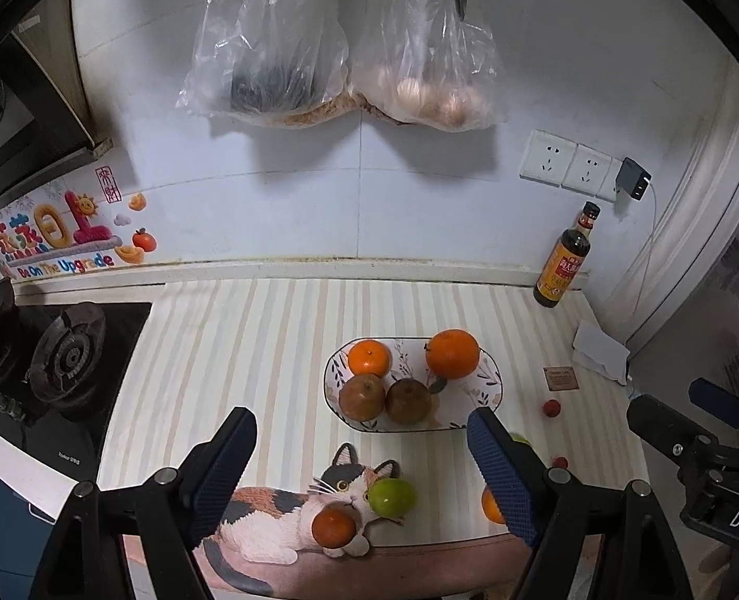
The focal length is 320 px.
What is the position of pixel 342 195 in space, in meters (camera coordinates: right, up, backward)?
(-0.044, 0.172, -0.499)

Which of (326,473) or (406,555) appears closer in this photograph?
(406,555)

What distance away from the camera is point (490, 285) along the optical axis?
0.639m

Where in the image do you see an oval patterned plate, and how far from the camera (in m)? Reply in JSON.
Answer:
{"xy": [487, 386], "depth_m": 0.468}

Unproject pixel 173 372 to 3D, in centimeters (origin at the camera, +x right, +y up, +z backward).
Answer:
(-34.0, -12.0, -46.8)

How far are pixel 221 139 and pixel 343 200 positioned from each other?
22.3cm

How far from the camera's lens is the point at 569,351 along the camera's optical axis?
1.766 feet

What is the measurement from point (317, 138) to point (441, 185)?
0.685ft

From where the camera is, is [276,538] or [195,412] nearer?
[276,538]

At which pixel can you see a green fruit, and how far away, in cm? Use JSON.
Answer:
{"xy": [391, 496], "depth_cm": 32.8}

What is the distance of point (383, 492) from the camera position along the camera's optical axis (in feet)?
1.094

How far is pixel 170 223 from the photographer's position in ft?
1.671

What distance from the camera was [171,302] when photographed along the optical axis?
56.8 cm

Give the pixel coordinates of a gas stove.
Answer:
[67, 360]

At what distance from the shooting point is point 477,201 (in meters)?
0.507

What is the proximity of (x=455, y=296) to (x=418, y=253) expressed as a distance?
0.111 m

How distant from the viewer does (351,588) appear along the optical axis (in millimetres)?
277

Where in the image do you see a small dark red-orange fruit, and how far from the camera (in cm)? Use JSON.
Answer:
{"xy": [334, 527], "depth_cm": 29.9}

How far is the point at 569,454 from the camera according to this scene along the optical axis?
40.3cm

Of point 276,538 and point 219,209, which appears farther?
point 219,209

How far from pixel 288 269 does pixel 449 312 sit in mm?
319
